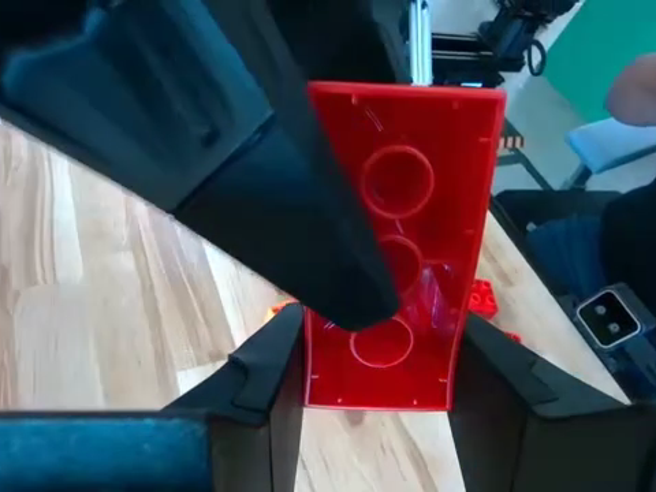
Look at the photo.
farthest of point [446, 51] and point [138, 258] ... point [446, 51]
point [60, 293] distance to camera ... 31.0cm
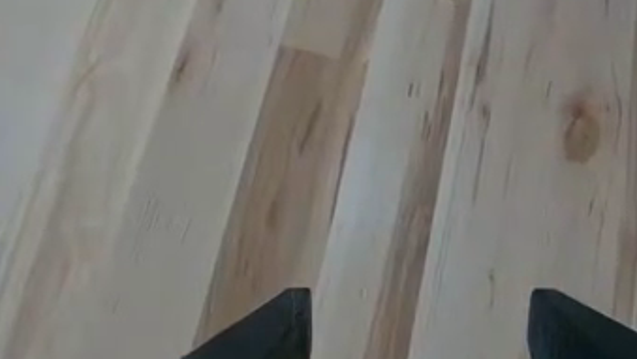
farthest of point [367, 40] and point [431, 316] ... point [367, 40]
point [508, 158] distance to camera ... 28.7cm
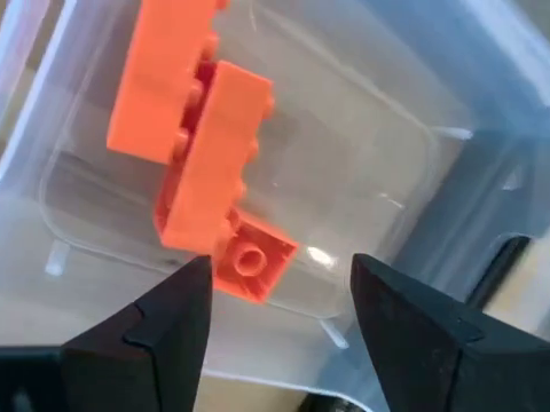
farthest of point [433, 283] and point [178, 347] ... point [433, 283]
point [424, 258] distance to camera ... 21.8cm
